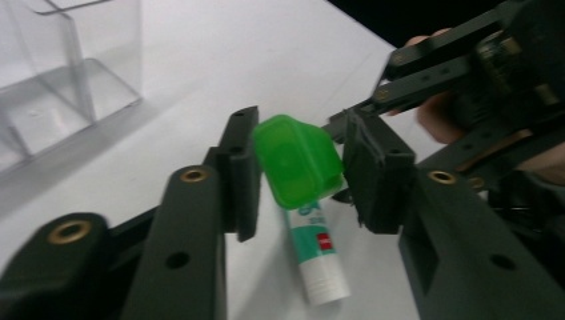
The Euclidean distance from the green cap @ 297,160 to the point at 373,219 measures 3cm.
The Euclidean distance from the glue stick @ 317,258 to the point at 472,60 measures 14cm.
The Euclidean distance from the point at 225,108 to the point at 347,82 measures 17cm.
The Euclidean distance from the point at 129,111 to the point at 345,242 measures 19cm.
